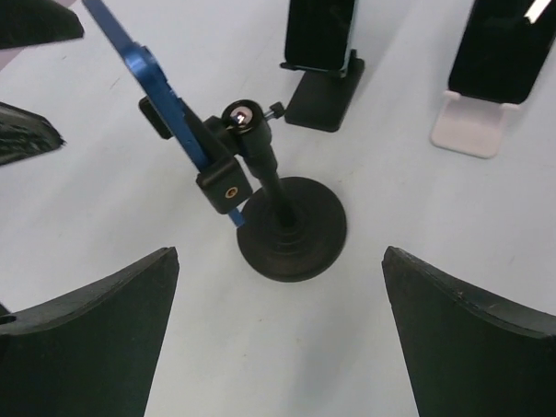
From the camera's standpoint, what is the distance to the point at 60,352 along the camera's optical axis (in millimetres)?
72

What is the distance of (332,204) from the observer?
1.197 ft

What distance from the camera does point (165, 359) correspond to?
339 millimetres

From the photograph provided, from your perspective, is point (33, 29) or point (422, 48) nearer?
point (33, 29)

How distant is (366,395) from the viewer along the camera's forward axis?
11.44 inches

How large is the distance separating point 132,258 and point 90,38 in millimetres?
434

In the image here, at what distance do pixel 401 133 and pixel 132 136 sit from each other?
0.343 m

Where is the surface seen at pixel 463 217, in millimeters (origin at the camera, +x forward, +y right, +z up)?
(341, 178, -9)

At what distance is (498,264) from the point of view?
0.315 m

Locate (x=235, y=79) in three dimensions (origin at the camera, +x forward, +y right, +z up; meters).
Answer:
(0.492, -0.058, 0.175)

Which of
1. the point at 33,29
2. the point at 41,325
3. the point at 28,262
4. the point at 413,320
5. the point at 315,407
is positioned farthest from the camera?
the point at 28,262

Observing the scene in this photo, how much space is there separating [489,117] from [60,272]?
1.650 ft

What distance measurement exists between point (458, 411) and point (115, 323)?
90 mm

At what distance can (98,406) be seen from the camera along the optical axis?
0.285ft

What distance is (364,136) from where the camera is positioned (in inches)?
16.01

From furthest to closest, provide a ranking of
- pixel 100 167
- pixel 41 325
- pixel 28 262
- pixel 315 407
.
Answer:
pixel 100 167 → pixel 28 262 → pixel 315 407 → pixel 41 325

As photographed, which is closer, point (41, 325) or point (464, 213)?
point (41, 325)

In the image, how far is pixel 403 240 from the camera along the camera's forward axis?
1.125 feet

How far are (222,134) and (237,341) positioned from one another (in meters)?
0.205

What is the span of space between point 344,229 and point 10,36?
28.6 cm

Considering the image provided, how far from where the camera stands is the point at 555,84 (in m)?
0.386

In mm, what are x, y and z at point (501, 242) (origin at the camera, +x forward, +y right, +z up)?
(323, 204, -31)

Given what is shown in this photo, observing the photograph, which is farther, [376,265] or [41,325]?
[376,265]
